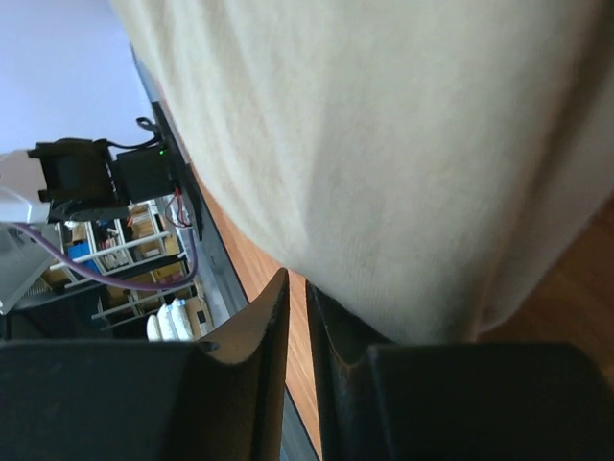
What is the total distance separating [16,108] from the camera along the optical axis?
62.4 centimetres

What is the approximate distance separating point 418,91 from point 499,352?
0.058 m

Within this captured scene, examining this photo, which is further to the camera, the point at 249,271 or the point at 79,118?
the point at 79,118

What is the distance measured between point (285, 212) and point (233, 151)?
31mm

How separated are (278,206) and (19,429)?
0.112 metres

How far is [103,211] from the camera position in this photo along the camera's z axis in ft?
1.333

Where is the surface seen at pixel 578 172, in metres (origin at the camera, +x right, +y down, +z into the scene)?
(0.049, -0.010, 0.065)

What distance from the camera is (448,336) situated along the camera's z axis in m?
0.089

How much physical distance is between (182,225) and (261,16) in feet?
1.379

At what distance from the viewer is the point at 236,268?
12.58 inches

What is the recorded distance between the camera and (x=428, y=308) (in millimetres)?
88

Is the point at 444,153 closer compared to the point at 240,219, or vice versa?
the point at 444,153

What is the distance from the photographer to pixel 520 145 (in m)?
0.064

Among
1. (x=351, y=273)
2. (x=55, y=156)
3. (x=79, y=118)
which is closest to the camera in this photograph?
(x=351, y=273)

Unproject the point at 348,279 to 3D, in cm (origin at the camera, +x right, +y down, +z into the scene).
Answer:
(1.4, 1.5, 11.1)

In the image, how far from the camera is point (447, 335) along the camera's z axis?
0.089 metres

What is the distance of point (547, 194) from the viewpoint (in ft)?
0.228

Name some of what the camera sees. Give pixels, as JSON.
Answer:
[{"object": "tan cloth", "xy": [384, 144]}]
